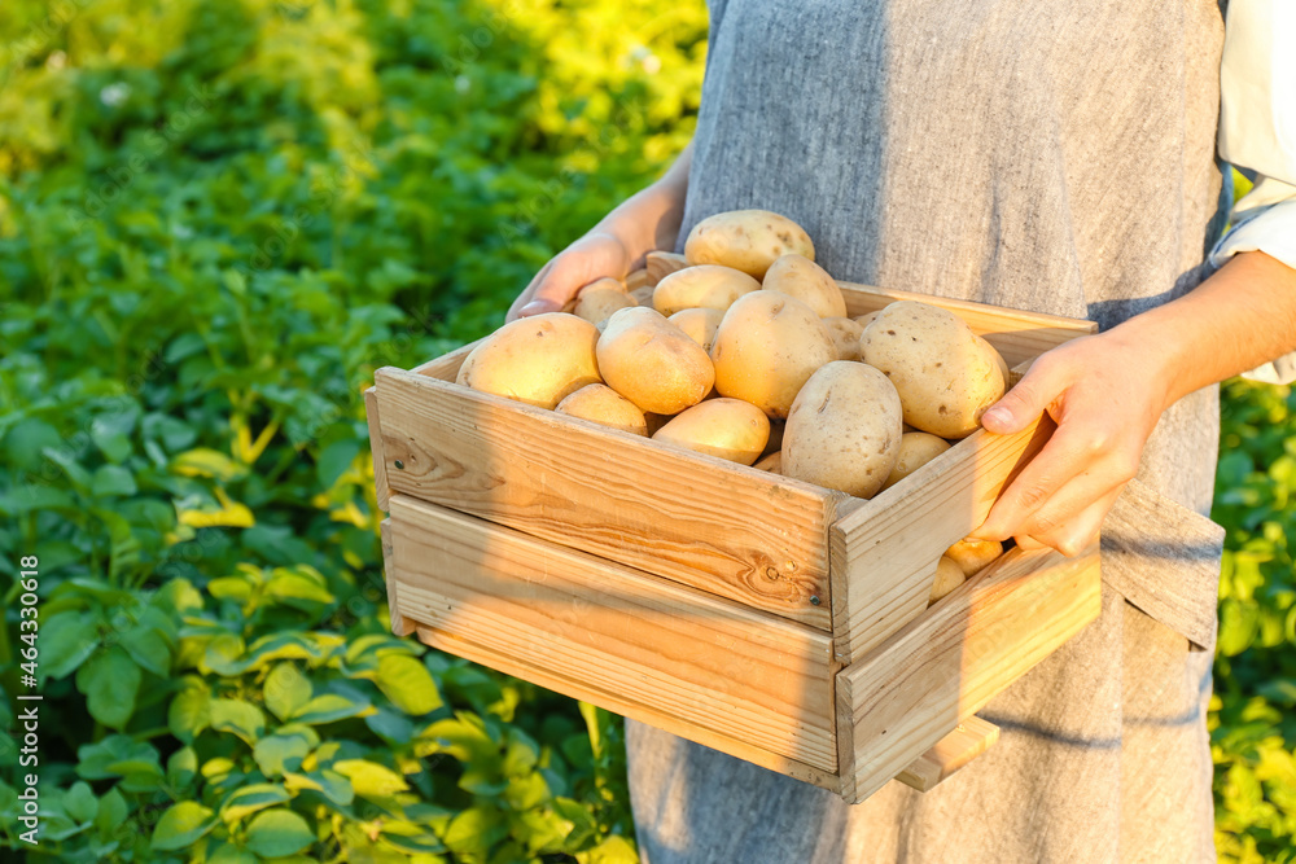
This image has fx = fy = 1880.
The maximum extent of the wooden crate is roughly 42.2 cm.
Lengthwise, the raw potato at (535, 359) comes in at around 9.2 cm.
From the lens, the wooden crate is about 109.2 cm away.
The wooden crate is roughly 28.9 cm across.
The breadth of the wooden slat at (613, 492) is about 7.2 cm.
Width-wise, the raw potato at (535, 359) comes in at 5.8 cm.
